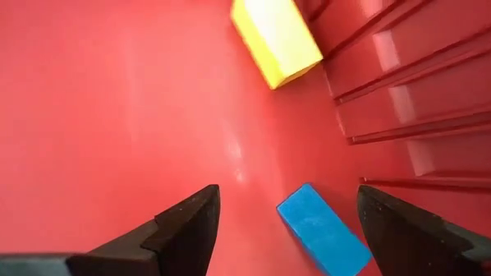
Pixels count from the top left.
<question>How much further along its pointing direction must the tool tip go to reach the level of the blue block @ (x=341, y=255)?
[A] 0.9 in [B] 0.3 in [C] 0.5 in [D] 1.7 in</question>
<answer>D</answer>
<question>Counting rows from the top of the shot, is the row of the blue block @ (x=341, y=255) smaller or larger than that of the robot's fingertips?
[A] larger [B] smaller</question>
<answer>A</answer>
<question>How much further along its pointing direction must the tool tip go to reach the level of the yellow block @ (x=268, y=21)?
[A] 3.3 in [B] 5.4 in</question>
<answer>A</answer>
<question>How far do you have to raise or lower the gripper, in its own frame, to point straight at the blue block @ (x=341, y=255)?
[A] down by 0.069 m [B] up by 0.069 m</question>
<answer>A</answer>
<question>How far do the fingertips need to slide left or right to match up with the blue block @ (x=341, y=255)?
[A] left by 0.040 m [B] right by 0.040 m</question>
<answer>B</answer>
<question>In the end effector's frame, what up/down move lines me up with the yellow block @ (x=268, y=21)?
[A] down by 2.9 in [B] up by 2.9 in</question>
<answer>B</answer>
